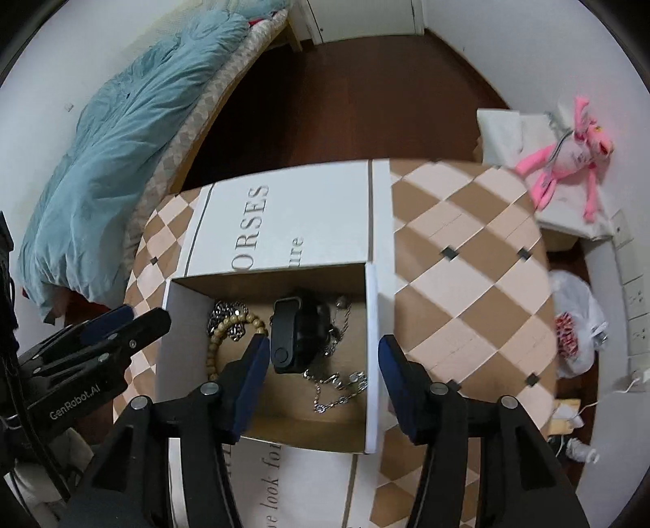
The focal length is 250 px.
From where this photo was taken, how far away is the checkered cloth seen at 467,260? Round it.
About 8 in
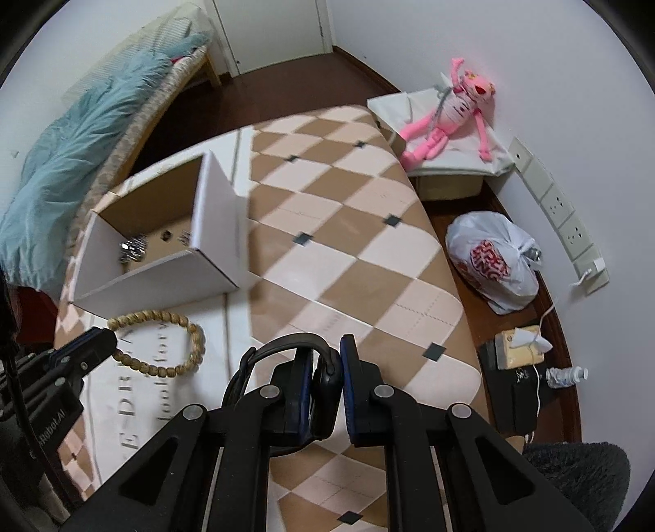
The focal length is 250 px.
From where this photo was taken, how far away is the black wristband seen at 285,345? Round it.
About 4 in
